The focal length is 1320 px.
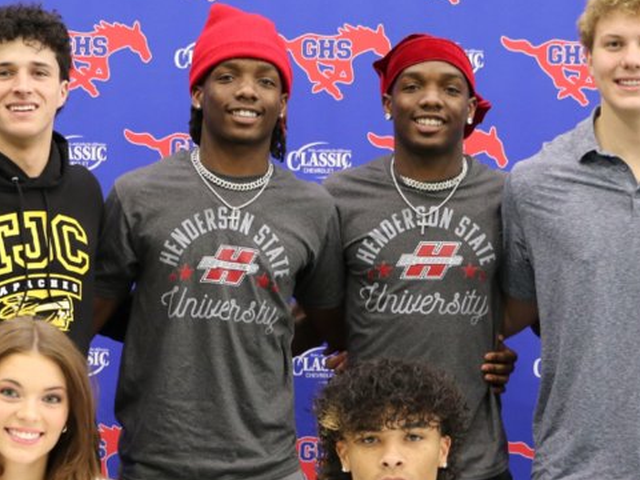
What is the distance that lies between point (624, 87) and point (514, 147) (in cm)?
121

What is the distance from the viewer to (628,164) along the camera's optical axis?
333 centimetres

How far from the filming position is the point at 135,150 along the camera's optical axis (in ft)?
14.8

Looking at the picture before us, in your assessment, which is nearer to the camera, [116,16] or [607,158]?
[607,158]

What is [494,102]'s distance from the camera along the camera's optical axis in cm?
453

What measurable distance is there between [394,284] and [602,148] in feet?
2.16

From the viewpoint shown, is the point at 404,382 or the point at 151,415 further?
the point at 151,415

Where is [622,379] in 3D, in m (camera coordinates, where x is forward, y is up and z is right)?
(3.18, -0.34, 0.73)

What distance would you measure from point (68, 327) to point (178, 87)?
145 centimetres

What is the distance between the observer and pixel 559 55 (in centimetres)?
452

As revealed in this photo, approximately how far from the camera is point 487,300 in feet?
11.7

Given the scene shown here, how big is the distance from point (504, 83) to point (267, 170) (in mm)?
1224

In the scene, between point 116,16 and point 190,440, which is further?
point 116,16

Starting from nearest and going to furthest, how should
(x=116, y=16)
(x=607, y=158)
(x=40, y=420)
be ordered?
(x=40, y=420)
(x=607, y=158)
(x=116, y=16)

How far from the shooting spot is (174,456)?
3.40 metres

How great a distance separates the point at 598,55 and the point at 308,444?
70.9 inches

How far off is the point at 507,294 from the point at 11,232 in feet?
4.42

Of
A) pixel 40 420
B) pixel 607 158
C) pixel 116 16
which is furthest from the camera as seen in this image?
pixel 116 16

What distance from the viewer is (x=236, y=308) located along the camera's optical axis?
342 centimetres

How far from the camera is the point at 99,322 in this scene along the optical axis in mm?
3566

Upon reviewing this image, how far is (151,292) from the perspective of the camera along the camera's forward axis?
3456 millimetres

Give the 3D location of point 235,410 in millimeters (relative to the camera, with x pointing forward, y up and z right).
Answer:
(3396, -438, -218)

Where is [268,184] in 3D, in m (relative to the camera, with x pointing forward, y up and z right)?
(3.60, 0.15, -0.14)
